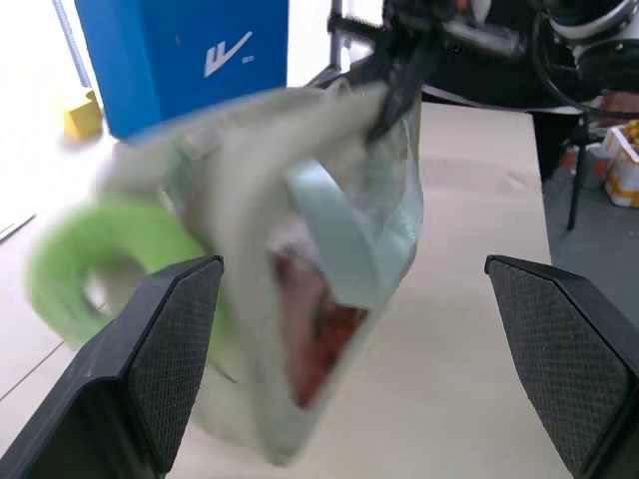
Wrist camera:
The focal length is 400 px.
**Estimate the depth separation of the spot at [79, 15] relative to the spot at [135, 308].
Options: 23 centimetres | 45 centimetres**
45 centimetres

**camera to the spot at [111, 88] distance pls
Options: 56 centimetres | 91 centimetres**
56 centimetres

**Camera distance of the spot at [135, 441]?
Options: 1 centimetre | 4 centimetres | 2 centimetres | 6 centimetres**
6 centimetres

**What's the distance to the spot at [56, 363] from the camera position?
Options: 45 centimetres | 30 centimetres | 20 centimetres**
30 centimetres

**What's the spatial distance between the spot at [111, 88] and the spot at [56, 363]?
Options: 43 centimetres | 94 centimetres | 19 centimetres | 205 centimetres**
43 centimetres

**the depth at the spot at [128, 69]?
Options: 80 centimetres | 34 centimetres | 52 centimetres**
52 centimetres

